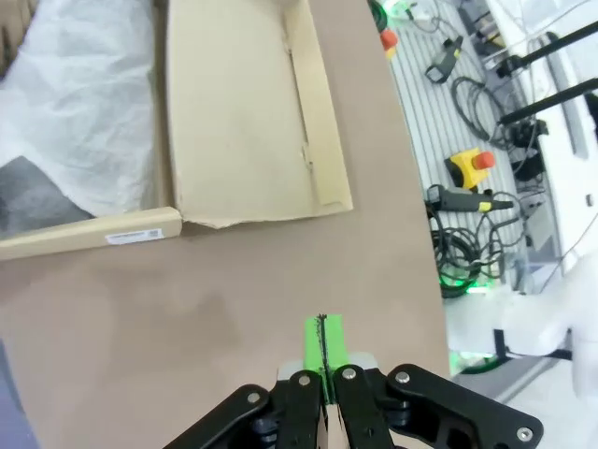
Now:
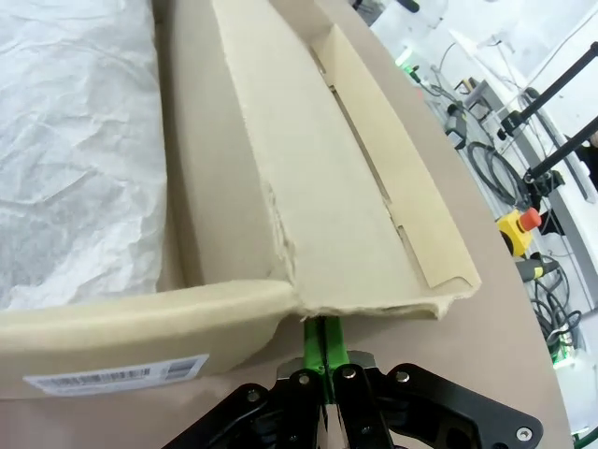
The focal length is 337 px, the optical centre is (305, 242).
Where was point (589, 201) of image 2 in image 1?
[577, 156]
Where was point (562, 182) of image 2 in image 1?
[546, 132]
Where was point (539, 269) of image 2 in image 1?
[486, 205]
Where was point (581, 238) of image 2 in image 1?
[551, 188]
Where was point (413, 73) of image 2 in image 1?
[408, 10]
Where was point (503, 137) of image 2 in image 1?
[501, 76]
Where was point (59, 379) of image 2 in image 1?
[103, 237]
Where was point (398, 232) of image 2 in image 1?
[307, 166]
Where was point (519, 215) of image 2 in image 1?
[476, 153]
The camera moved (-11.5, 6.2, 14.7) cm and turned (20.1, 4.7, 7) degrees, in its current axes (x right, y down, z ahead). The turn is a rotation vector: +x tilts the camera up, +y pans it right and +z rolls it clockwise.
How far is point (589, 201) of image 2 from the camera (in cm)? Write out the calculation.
In image 1: (577, 156)
Lens distortion: too large to triangulate
Estimated depth ≈ 83.2 cm
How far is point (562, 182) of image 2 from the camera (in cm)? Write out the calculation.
In image 1: (546, 132)
Lens distortion: too large to triangulate
Estimated depth ≈ 72.7 cm
